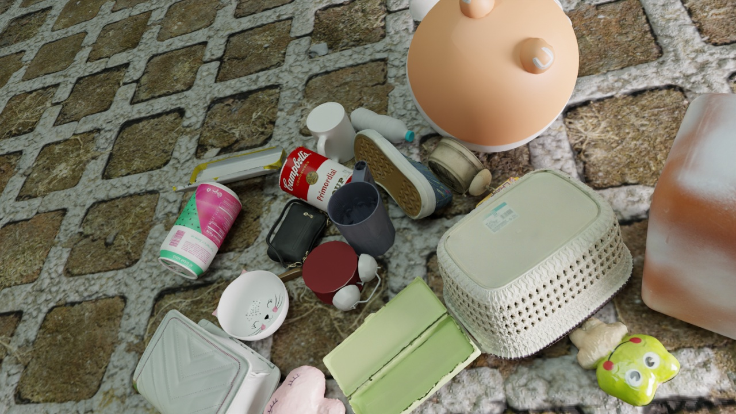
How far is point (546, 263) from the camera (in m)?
0.621
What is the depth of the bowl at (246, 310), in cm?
83.6
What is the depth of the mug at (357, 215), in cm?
84.8
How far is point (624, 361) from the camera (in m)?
0.618
